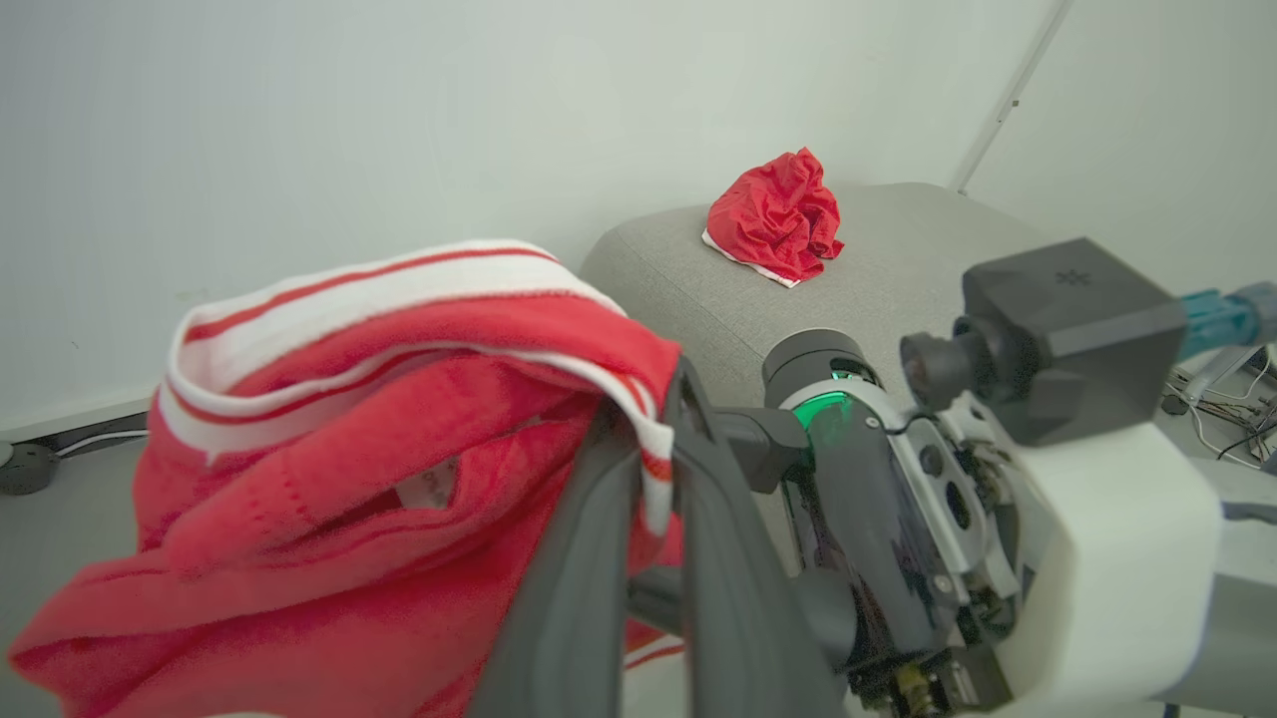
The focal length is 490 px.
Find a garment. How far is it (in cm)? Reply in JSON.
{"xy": [773, 215], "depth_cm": 56.2}
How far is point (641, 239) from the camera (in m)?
0.616
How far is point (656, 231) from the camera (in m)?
0.626
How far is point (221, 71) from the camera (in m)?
0.425
